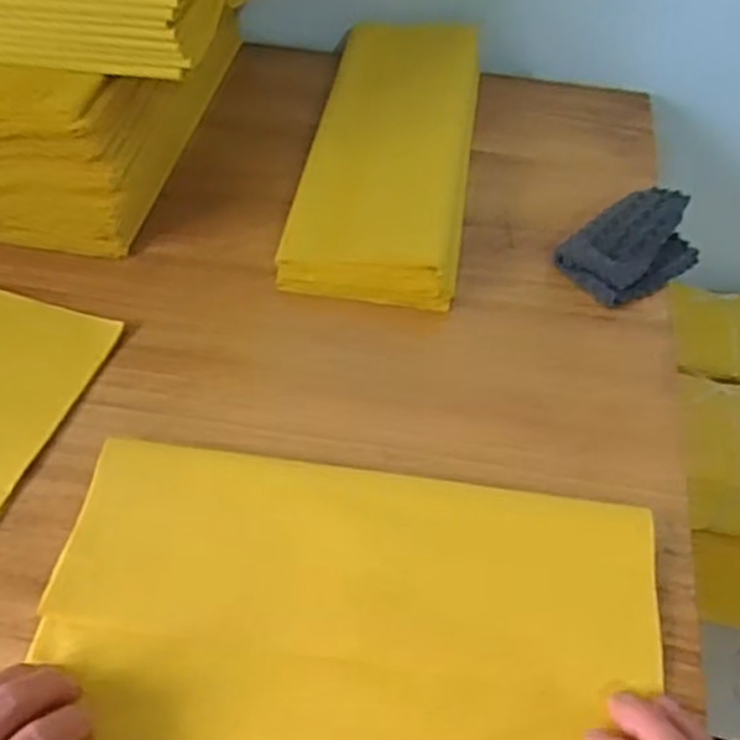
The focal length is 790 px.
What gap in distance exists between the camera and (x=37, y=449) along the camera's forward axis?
47.3 cm

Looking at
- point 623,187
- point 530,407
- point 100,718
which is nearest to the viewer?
point 100,718

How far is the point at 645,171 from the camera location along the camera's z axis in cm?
66.5

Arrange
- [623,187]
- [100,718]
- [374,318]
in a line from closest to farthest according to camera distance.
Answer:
[100,718], [374,318], [623,187]

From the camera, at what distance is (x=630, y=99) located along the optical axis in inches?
28.88

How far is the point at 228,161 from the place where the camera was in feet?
2.20

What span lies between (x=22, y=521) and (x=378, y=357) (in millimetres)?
243

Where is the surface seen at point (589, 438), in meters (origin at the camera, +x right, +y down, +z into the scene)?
(0.137, 0.043, 0.489)

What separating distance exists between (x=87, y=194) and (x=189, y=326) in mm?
116

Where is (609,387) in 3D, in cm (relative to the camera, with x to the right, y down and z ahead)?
(15.6, 1.2, 51.2)

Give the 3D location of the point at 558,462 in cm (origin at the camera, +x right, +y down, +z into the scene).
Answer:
(11.5, 5.6, 47.8)

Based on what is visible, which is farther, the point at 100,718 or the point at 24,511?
the point at 24,511

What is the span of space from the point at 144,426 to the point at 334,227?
0.19 m

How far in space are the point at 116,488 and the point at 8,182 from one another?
0.794 feet

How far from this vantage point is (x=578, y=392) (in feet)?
1.68

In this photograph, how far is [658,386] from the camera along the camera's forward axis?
0.51m

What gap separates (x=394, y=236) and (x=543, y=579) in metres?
0.25

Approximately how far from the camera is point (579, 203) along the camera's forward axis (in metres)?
0.63

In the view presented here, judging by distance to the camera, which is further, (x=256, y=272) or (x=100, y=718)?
(x=256, y=272)

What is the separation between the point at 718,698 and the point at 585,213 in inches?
21.93

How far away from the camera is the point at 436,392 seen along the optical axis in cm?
51.9

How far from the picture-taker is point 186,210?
624 millimetres

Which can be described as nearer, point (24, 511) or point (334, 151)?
point (24, 511)
